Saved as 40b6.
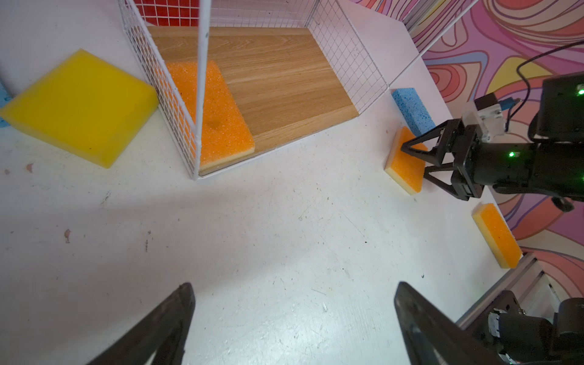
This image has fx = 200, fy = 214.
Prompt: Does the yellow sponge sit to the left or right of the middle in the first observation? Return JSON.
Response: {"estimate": "left"}

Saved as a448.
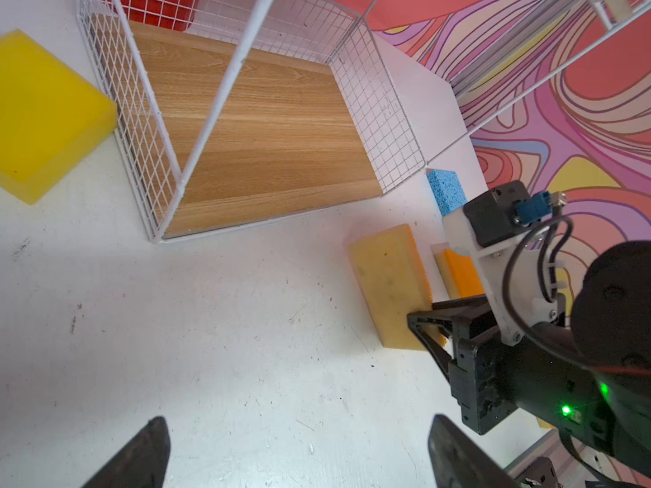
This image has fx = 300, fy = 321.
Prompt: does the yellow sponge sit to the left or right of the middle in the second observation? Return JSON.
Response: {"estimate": "left"}

